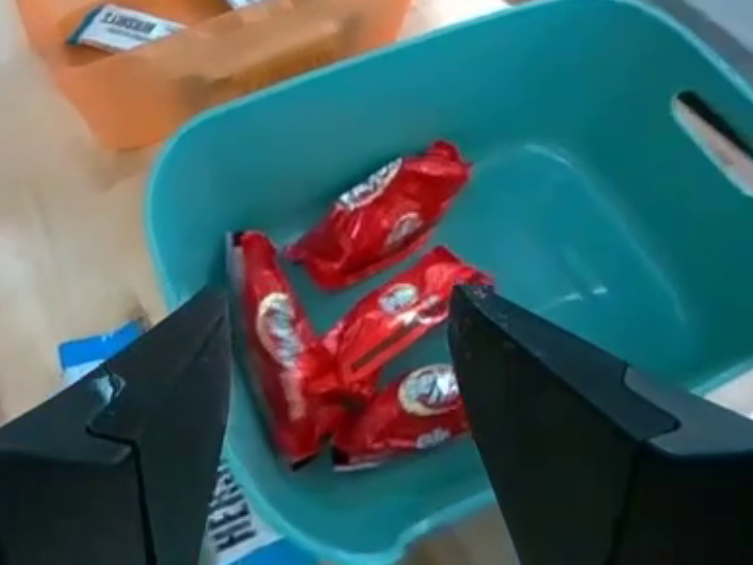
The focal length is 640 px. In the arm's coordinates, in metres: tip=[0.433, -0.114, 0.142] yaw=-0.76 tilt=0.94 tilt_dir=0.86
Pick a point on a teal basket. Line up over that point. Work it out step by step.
Teal basket: pixel (651, 235)
Spot straight below the gripper: (352, 478)
Offset right in the picture ≈ 0.128 m
Offset up in the picture ≈ 0.092 m
Picture right, in the arm's axes = (cos(yaw), sin(yaw)) = (cos(-0.76), sin(-0.76)) = (0.725, -0.689)
Picture up, in the arm's axes = (-sin(yaw), cos(yaw)) = (0.689, 0.725)
Move = offset right × picture right + offset up × picture up = 0.128 × (0.725, -0.689) + 0.092 × (0.689, 0.725) = (0.156, -0.021) m
Goal = tip + move = (0.433, -0.114) + (0.156, -0.021) = (0.589, -0.135) m
Length of the move = √(0.156² + (-0.021)²) = 0.157 m
Lined up to begin with (within 0.02 m)? 0.157 ≥ 0.02, so no
